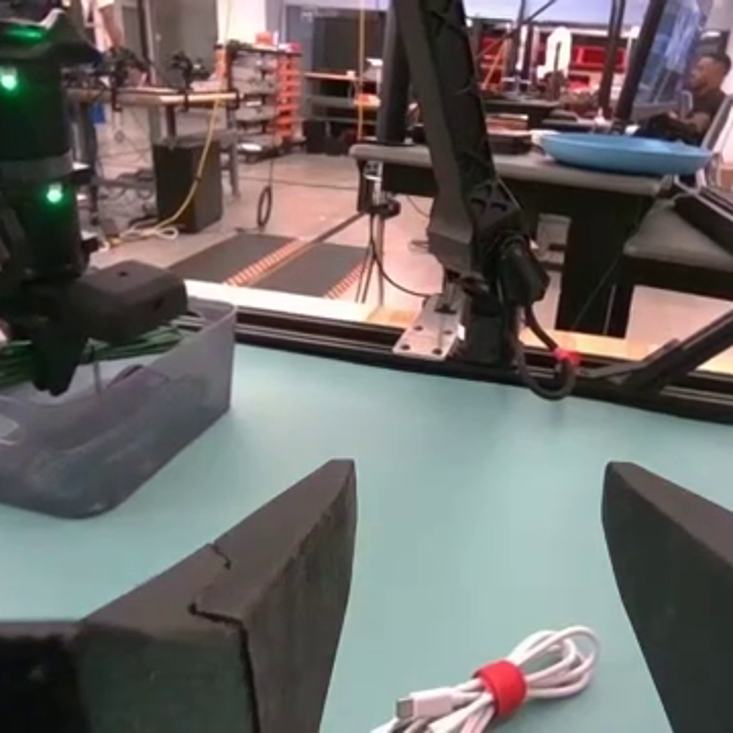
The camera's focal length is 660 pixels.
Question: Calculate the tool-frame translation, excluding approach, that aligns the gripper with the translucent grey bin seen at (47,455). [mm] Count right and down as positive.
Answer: (-245, 131)

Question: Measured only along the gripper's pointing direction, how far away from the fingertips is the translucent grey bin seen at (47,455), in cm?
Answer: 26.9

